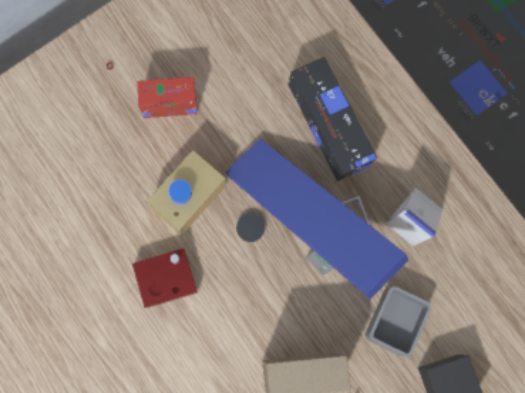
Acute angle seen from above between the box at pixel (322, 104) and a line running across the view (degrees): 64
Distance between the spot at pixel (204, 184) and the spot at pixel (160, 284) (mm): 140
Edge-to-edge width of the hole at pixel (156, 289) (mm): 18
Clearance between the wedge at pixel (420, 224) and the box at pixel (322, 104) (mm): 63
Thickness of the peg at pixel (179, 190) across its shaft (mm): 28
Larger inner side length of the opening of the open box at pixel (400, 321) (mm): 65
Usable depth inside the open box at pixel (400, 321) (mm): 36
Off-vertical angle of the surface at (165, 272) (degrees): 90
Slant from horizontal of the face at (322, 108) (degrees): 1
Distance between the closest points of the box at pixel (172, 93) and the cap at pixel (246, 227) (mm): 151
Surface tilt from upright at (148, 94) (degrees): 90
